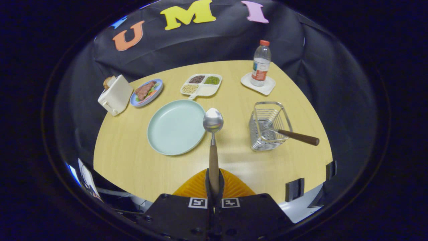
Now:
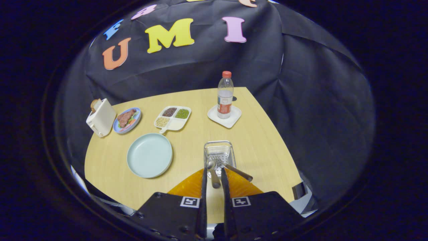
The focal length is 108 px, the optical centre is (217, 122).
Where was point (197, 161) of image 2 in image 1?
[236, 129]
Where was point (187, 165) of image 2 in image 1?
[225, 133]
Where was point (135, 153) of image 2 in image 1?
[157, 125]
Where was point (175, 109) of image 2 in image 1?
[203, 76]
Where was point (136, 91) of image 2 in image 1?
[154, 67]
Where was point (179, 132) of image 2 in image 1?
[211, 98]
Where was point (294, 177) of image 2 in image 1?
[326, 152]
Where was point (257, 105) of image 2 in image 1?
[288, 79]
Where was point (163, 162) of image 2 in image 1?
[196, 132]
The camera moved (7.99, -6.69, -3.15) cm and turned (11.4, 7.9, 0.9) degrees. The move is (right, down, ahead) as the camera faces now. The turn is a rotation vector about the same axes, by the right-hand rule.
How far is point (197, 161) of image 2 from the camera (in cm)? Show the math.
Same point in image 1: (236, 129)
Lens distortion: too large to triangulate
Depth ≈ 33.3 cm
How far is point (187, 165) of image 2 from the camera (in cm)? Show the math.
Same point in image 1: (225, 133)
Lens distortion: too large to triangulate
Depth ≈ 32.2 cm
